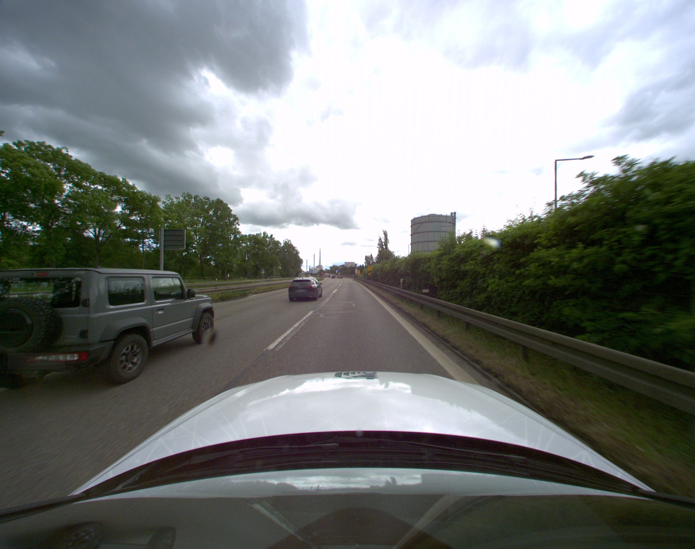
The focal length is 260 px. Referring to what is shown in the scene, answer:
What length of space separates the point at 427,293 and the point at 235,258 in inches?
2047

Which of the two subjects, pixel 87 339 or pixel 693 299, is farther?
pixel 87 339

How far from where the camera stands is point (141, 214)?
113 feet

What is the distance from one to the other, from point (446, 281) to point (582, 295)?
18.4 ft

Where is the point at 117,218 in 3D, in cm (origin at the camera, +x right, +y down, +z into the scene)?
(-2589, -590, 2860)

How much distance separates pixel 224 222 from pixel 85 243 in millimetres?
24280

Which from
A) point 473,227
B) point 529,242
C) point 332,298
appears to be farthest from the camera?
point 332,298

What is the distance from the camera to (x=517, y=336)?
3.91 meters

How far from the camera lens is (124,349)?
383cm

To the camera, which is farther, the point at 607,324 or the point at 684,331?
the point at 607,324

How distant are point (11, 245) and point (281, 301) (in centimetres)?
2526

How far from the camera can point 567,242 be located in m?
4.00

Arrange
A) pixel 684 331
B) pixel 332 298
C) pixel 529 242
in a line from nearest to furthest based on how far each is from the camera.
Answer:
pixel 684 331, pixel 529 242, pixel 332 298

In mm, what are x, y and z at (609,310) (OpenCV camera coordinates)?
(3337, 477, 3380)

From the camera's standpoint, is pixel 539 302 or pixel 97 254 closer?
pixel 539 302

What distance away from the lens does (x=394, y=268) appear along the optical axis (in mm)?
19689

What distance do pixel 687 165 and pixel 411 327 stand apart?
569 cm

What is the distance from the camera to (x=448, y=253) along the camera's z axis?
8770mm

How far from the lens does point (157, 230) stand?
34.9 metres

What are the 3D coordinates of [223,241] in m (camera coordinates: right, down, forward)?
(-29.57, -7.20, 59.51)

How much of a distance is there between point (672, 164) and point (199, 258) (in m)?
61.8

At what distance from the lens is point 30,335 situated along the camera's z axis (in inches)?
105

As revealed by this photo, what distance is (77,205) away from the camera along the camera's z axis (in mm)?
26495
